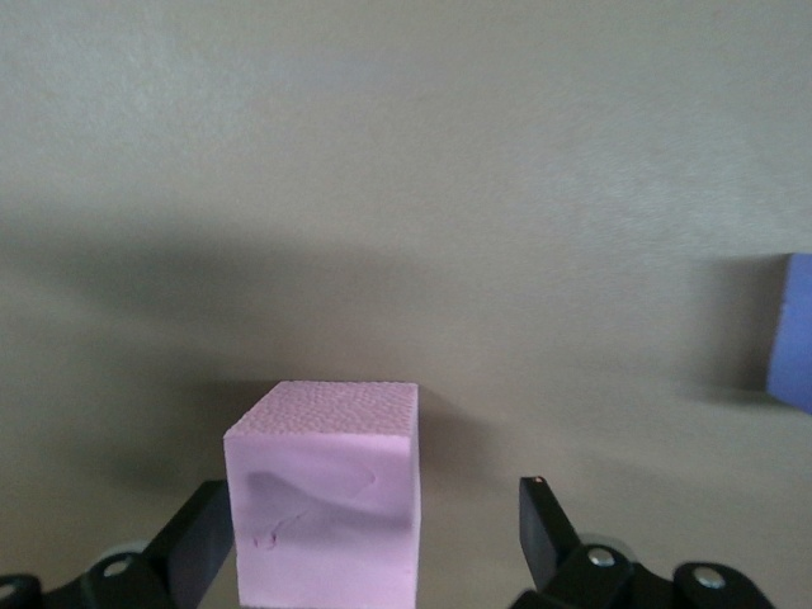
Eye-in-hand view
Operator: Consider two statements: the purple block at (791,364) is to the right of the pink block at (322,456), and the purple block at (791,364) is to the left of the pink block at (322,456). Which statement holds, the second claim or the first claim?
Robot: the first claim
Operator: Which side of the purple block at (791,364) needs a block so the pink block at (322,456) can't slide sideways into it, left or right, from the camera's view?
Robot: left
